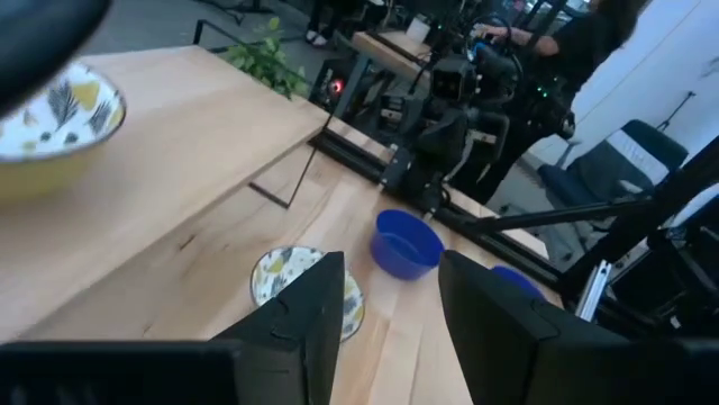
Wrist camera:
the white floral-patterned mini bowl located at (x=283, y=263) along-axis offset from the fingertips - 0.258 m
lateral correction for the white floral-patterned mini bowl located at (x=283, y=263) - left
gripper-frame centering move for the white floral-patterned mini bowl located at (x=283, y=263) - 0.097 m left; 0.140 m down
